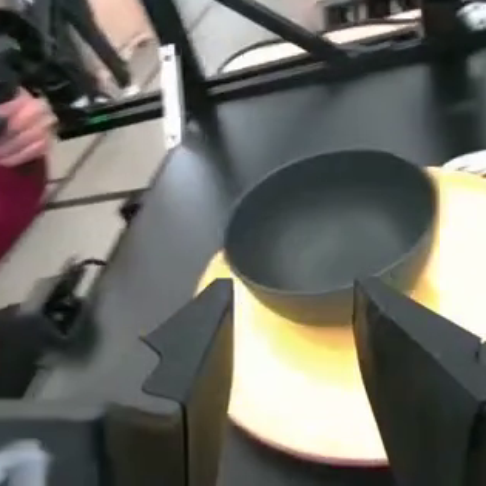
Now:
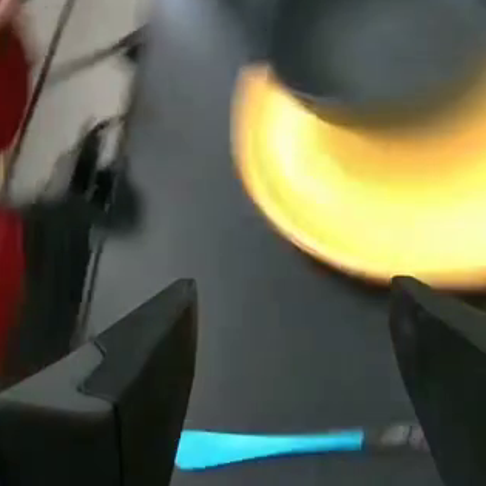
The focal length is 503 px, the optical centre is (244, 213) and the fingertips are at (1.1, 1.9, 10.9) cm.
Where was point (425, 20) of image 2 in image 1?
[358, 246]
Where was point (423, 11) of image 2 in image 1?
[358, 240]
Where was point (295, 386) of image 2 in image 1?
out of view
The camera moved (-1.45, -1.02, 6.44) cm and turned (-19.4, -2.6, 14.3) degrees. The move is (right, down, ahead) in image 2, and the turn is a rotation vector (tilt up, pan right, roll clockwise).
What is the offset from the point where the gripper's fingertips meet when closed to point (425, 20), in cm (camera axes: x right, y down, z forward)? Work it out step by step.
Same point in image 1: (358, 246)
Lens distortion: small
Without the rotation = (358, 246) rotated by (19.4, 2.6, -14.3) degrees = (371, 39)
Shift in x = 371 - 425 = -54 px
Pixels from centre = 371 - 244 = 127 px
Depth = (focal length · move right - pixels from centre · move ahead) / shift = (503 · (-1.45) - 127 · 6.44) / (-54) = (-729.35 - 817.88) / (-54) = -1547.23 / (-54) = 28.7 cm
Right of the camera = (x - centre x) · depth / focal length = (425 - 244) · 28.7 / 503 = 10.3 cm
Down from the camera = (y - centre y) · depth / focal length = (20 - 213) · 28.7 / 503 = -11.0 cm
Offset = (right, down, depth) - fingertips = (10.3, -11.0, 28.7) - (1.1, 1.9, 10.9) = (9.2, -12.9, 17.8) cm
Between the fingers? no
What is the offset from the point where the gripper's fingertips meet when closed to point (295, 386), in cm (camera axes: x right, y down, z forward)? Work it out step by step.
Same point in image 1: out of view, so can't triangulate
Estimated depth ≈ 26.3 cm
Right of the camera = (x - centre x) · depth / focal length = (295 - 244) · 26.3 / 503 = 2.7 cm
Down from the camera = (y - centre y) · depth / focal length = (386 - 213) · 26.3 / 503 = 9.0 cm
Offset = (right, down, depth) - fingertips = (2.7, 9.0, 26.3) - (1.1, 1.9, 10.9) = (1.6, 7.1, 15.4) cm
Between the fingers? no
